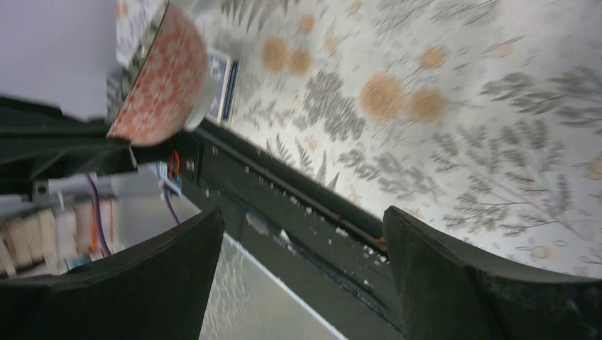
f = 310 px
Straight-line range from the fingertips to the patterned bowl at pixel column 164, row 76: 124 mm.
